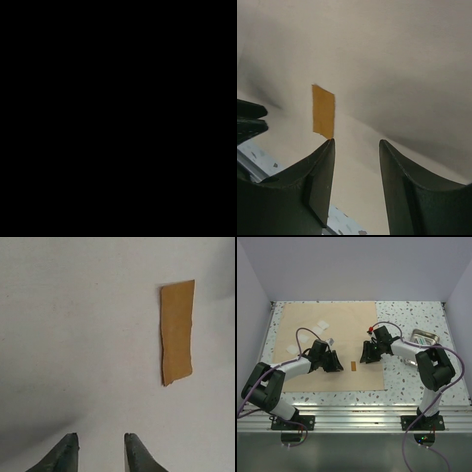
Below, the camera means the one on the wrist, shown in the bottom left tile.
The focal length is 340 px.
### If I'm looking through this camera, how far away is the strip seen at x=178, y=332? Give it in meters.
0.184 m.

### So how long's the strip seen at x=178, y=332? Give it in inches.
2.2 in.

